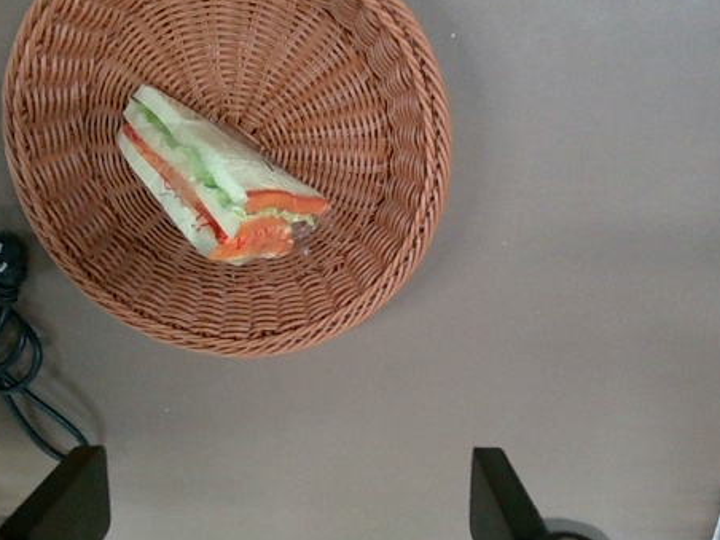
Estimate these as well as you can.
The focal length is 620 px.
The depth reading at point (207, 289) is four hundred seventy-three millimetres.
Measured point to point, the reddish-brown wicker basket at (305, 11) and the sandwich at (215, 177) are one hundred thirty-three millimetres apart.
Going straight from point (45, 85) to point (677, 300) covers four hundred eighty-three millimetres.
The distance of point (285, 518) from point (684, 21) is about five hundred seventeen millimetres.
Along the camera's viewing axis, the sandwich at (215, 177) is three hundred fifty-three millimetres out.
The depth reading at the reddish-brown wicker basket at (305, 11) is three hundred ninety-nine millimetres.
